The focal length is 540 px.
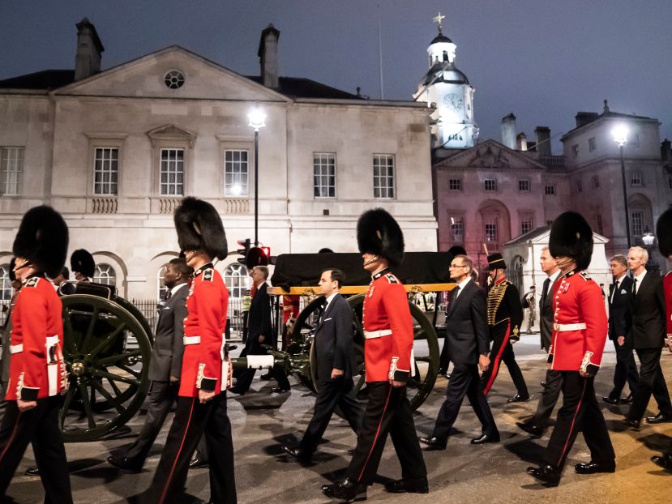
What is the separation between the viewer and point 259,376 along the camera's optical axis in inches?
410

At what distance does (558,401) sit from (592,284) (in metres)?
3.60

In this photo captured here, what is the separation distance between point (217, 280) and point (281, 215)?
1882 cm

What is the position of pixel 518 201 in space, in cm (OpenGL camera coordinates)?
(1404, 390, -4139)

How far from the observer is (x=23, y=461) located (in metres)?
4.89

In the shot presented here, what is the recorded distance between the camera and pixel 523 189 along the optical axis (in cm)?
4174

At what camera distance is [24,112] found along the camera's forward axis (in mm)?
21910

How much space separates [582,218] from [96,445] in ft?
17.3

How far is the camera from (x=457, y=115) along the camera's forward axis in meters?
53.8

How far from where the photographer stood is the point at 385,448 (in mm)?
5285

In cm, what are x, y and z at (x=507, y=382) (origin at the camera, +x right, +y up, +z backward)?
(290, -221, -907)

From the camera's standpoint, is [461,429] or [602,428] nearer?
[602,428]

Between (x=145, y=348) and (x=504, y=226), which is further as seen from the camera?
(x=504, y=226)

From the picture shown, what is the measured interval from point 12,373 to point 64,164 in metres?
20.8

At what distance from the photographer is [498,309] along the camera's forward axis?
714 cm

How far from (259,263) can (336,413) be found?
242 inches

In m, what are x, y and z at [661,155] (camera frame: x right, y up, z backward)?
(27.59, 8.13, -45.66)

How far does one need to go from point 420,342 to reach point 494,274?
993 centimetres

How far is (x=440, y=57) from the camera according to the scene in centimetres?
5979

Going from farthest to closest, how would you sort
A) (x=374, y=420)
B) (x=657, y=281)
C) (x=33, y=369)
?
(x=657, y=281)
(x=374, y=420)
(x=33, y=369)

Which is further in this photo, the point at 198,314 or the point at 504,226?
the point at 504,226

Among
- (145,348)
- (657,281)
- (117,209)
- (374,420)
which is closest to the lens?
(374,420)

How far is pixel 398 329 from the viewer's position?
4.01 meters
